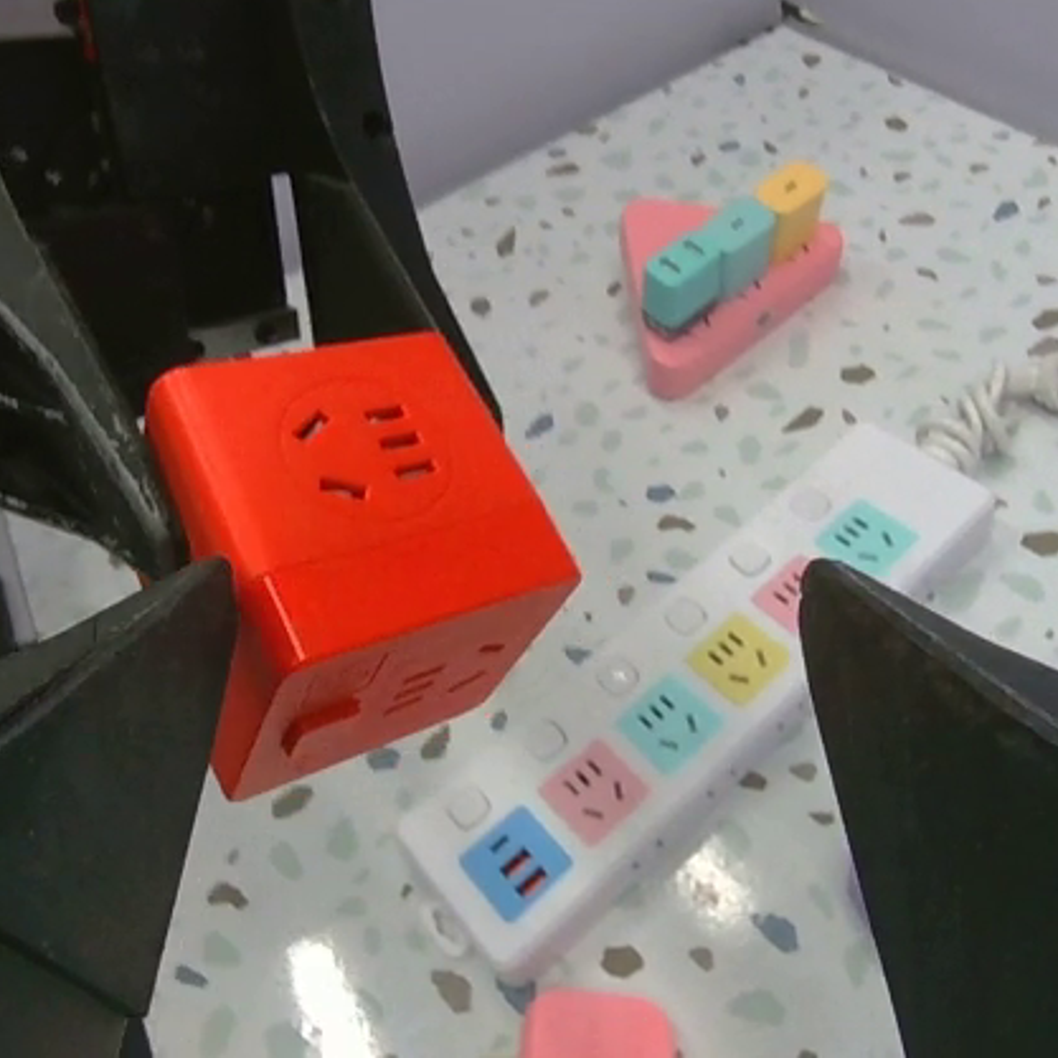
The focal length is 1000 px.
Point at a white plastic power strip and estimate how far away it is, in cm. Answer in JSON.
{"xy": [597, 792], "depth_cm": 40.1}
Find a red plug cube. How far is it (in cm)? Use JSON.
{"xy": [348, 473], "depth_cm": 16.8}
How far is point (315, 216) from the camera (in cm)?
23.1
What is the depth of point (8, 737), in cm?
8.5
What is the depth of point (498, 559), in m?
0.17
